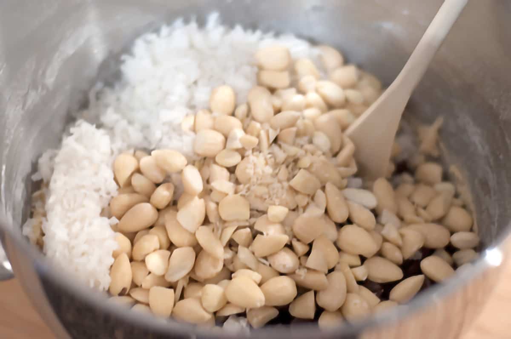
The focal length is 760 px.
Q1. Does the blanched almond at pixel x=432, y=234 fit in 1 inch of space side to side? Write 1 for yes and 0 for no.
A1. 1

